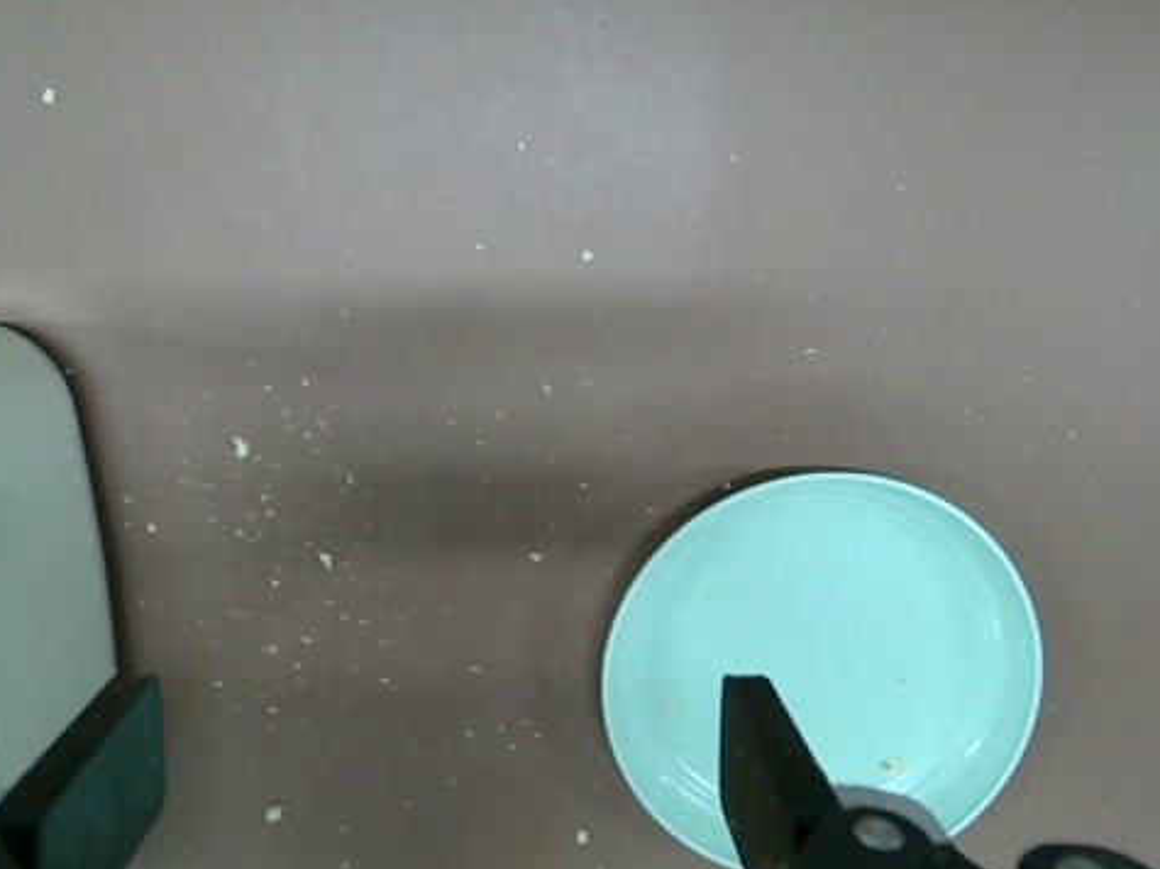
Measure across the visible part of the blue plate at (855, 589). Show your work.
True size ~ 20.0 cm
Edge pixels: (603, 696), (1035, 629)
Size in the image = sqrt((1035 - 603)**2 + (696 - 629)**2) = 437 px
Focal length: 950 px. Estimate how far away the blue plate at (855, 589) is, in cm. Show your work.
Distance from the camera = focal length * true size / size in the image = 950 * 20.0 / 437 = 43.5 cm
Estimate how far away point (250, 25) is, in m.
0.411
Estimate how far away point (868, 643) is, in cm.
44.5
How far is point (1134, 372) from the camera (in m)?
0.430
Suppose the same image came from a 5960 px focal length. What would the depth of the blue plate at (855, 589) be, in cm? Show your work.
Distance from the camera = focal length * true size / size in the image = 5960 * 20.0 / 437 = 272.8 cm
